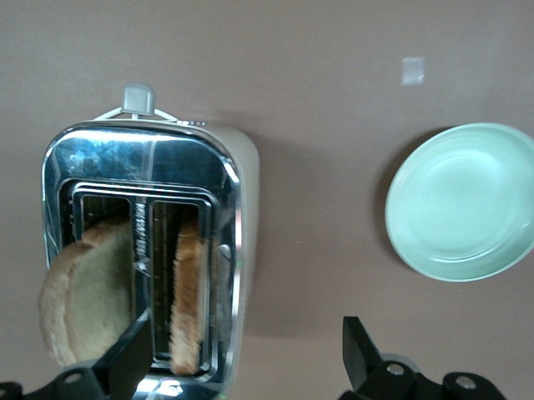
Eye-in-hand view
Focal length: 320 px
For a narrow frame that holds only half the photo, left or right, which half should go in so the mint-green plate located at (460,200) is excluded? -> left
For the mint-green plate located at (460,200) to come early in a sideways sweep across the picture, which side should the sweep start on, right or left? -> right
